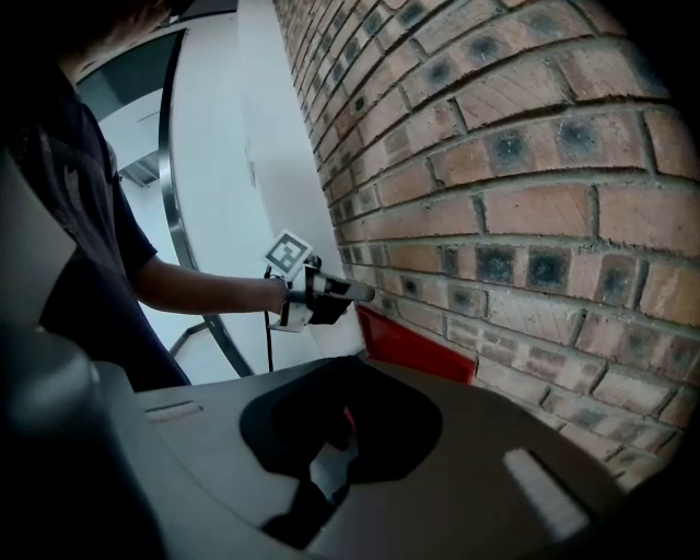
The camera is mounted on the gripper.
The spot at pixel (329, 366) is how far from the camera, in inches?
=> Somewhere near 3.6 inches.
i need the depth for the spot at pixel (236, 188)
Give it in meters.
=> About 0.510 meters from the camera.
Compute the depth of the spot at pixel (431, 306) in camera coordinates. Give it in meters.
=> I'd estimate 0.274 meters.
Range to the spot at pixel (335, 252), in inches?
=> Approximately 21.1 inches.
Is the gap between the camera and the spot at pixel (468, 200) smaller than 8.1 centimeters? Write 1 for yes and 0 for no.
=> 0
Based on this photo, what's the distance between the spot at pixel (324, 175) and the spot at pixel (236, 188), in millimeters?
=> 359 millimeters or so.
